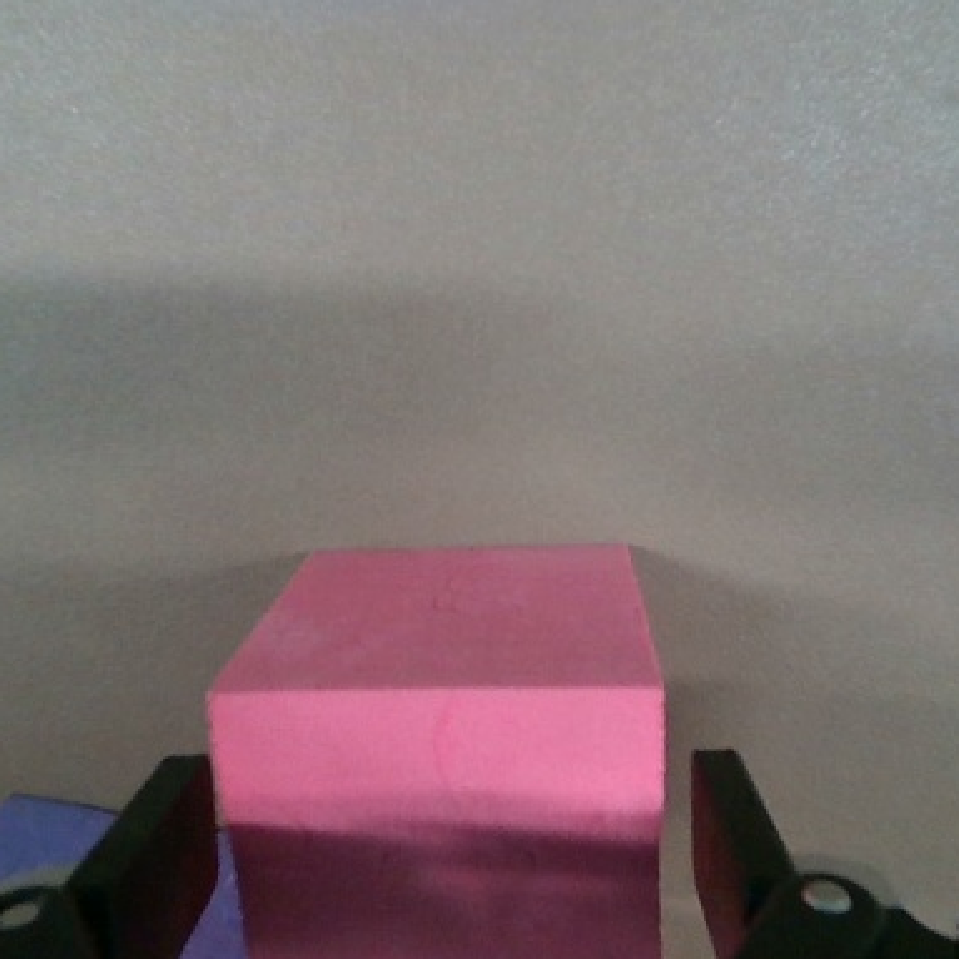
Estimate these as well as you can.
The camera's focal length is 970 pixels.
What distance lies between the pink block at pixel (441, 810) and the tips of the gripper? 0.043 meters in a straight line.
